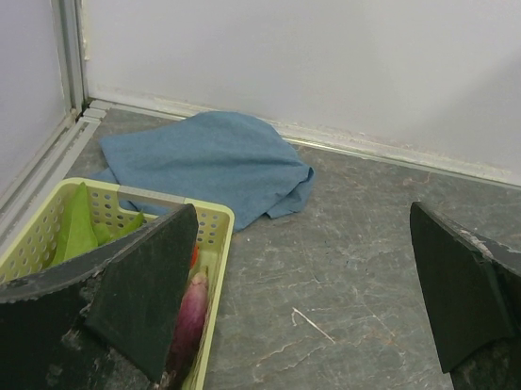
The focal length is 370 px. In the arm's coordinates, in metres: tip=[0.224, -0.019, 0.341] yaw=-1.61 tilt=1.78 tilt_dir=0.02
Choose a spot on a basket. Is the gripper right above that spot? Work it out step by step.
Basket: pixel (30, 253)
Where the gripper would land: below the picture
Gap right in the picture ≈ -0.224 m
Gap up in the picture ≈ 0.145 m
Picture right, in the arm's axes = (cos(yaw), sin(yaw)) = (cos(-1.61), sin(-1.61)) = (-0.039, -0.999)
Picture up, in the arm's axes = (-sin(yaw), cos(yaw)) = (0.999, -0.039)
Move = gap right × picture right + gap up × picture up = -0.224 × (-0.039, -0.999) + 0.145 × (0.999, -0.039) = (0.154, 0.218) m
Target = tip + move = (0.224, -0.019) + (0.154, 0.218) = (0.378, 0.199) m
Length of the move = √(0.154² + 0.218²) = 0.267 m
Lined up (within 0.02 m)? 0.267 ≥ 0.02, so no
